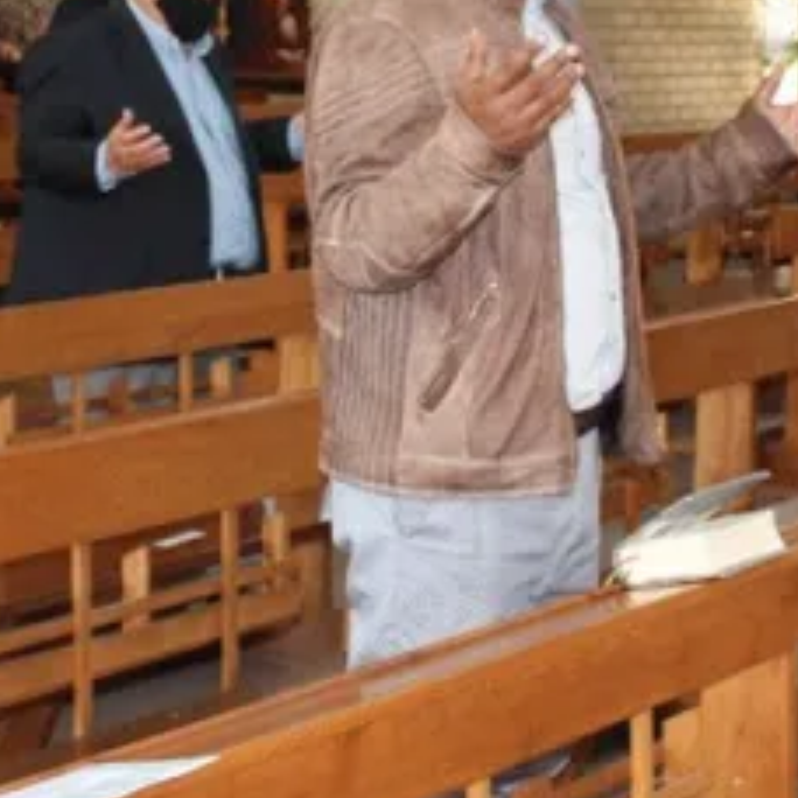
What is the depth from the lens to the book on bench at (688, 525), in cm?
393.2
